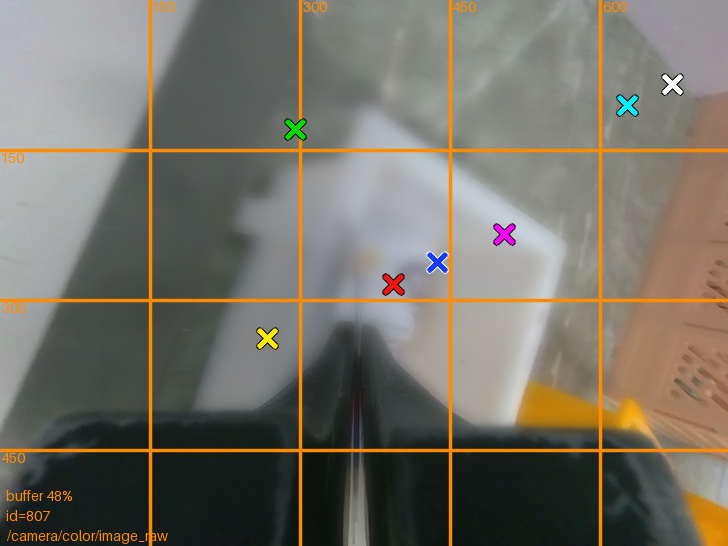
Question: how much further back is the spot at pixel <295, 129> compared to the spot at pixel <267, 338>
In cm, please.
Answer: 5.5 cm

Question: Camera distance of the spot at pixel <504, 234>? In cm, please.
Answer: 18.8 cm

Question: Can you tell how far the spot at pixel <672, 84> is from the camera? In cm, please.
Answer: 41.4 cm

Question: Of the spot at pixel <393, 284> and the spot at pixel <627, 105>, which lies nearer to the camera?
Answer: the spot at pixel <393, 284>

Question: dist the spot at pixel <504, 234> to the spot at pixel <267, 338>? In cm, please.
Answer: 10.7 cm

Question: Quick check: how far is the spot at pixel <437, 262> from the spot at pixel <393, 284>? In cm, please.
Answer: 3.3 cm

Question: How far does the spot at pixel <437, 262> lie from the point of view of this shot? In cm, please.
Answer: 24.4 cm

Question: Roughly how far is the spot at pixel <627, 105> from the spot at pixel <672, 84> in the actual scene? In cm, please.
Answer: 8.8 cm

